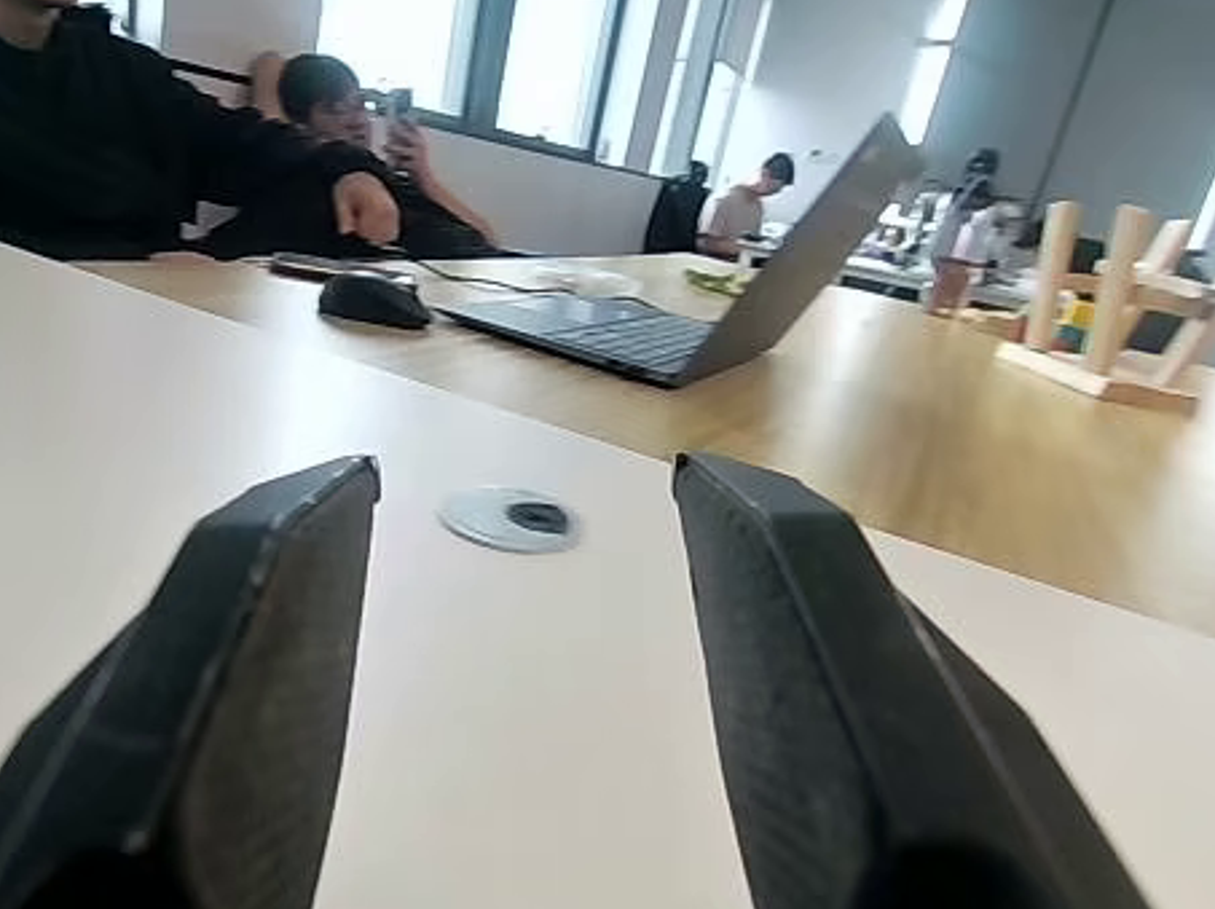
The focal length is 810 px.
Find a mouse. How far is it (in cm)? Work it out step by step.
Position in the image: (360, 296)
Edges: (324, 290), (424, 306)
Size in pixels = √((424 − 324)² + (306 − 290)²) = 101 px
Real size ≈ 8.1 cm
Depth = focal length × real size / size in pixels = 810 × 8.1 / 101 = 65.0 cm
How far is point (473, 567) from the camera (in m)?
0.275
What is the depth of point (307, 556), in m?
0.073
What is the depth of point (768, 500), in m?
0.076
